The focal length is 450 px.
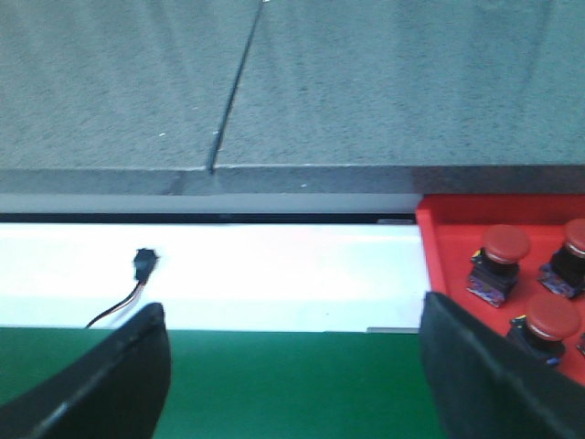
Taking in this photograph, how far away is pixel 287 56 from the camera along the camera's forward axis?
60.6cm

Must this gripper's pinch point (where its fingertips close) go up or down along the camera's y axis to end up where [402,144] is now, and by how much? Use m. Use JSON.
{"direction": "up", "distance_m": 0.097}

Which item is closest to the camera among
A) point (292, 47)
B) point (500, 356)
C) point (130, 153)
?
point (500, 356)

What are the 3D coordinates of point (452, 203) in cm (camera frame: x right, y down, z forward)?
(16.9, -0.6, 47.1)

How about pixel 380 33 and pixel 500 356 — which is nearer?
pixel 500 356

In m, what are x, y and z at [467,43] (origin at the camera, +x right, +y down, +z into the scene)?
(0.233, -0.217, 0.594)

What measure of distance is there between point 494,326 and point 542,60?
33.9 centimetres

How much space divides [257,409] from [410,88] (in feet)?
1.282

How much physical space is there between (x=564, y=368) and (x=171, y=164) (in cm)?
40.0

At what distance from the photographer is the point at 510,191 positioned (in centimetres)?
44.6

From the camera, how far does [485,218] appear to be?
482 millimetres

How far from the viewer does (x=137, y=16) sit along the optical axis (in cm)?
74.0

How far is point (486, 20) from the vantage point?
0.635m

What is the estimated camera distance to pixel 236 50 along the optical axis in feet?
2.054

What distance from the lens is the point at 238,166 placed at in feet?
1.482

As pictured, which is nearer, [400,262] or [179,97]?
[400,262]

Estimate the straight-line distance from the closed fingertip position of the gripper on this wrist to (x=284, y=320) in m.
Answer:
0.323

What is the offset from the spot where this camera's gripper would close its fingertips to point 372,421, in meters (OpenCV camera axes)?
(0.051, 0.107, 0.180)

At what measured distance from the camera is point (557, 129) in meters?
0.453

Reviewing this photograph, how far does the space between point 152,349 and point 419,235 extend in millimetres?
428

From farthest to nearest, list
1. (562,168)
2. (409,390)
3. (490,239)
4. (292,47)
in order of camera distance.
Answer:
(292,47), (562,168), (490,239), (409,390)

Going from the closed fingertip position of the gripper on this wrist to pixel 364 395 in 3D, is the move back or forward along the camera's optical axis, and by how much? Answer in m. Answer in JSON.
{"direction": "forward", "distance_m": 0.191}

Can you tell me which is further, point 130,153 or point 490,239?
point 130,153

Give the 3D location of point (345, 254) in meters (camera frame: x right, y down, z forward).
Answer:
(0.060, 0.049, 0.481)

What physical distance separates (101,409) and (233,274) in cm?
40.1

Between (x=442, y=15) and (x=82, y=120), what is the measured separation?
0.514 meters

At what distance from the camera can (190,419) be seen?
30.5 cm
